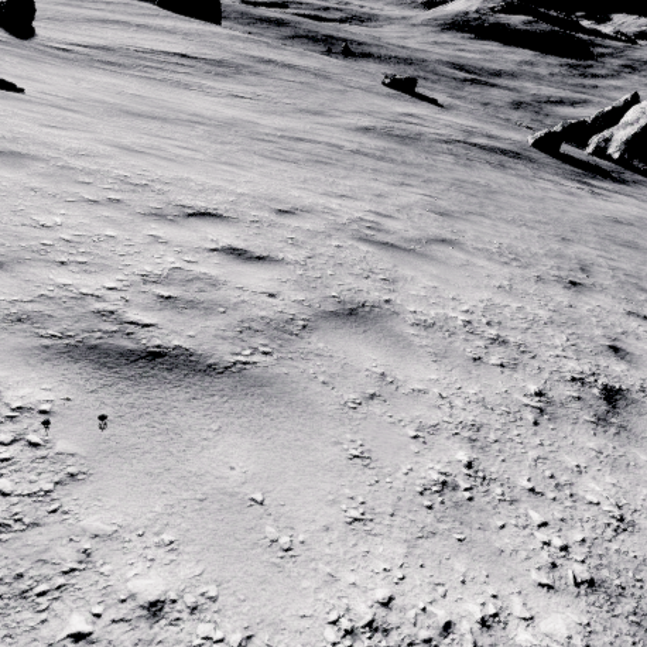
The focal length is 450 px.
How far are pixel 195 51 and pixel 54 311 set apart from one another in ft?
127

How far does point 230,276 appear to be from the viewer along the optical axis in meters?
3.51

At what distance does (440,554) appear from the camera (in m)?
1.71

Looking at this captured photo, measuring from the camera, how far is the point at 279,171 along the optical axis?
925 cm

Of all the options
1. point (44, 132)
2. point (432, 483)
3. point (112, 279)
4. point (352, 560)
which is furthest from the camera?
point (44, 132)

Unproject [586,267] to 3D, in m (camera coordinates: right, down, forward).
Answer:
(4.97, -1.03, 8.75)

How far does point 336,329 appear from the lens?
10.7 ft

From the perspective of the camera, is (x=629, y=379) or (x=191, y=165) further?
(x=191, y=165)

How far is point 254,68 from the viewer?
32.7 meters

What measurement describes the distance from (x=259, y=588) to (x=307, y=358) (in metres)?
1.56

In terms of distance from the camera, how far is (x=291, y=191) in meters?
7.30

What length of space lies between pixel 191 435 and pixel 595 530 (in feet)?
6.49

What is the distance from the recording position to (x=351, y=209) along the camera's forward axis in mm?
7293

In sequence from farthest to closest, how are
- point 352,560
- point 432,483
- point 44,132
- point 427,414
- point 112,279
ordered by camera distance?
point 44,132, point 112,279, point 427,414, point 432,483, point 352,560

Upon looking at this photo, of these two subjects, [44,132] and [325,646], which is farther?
[44,132]

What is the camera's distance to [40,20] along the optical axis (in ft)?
120

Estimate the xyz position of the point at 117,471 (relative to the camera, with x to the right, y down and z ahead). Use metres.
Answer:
(-0.73, 0.52, 1.56)

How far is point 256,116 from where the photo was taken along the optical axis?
17.8 m

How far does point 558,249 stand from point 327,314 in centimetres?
790

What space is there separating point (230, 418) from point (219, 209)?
3.60 meters

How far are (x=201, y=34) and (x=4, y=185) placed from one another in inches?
2088

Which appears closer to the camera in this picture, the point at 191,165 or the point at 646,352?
the point at 646,352

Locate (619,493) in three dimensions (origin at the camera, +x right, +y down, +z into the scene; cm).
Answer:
(166, 96, 254)
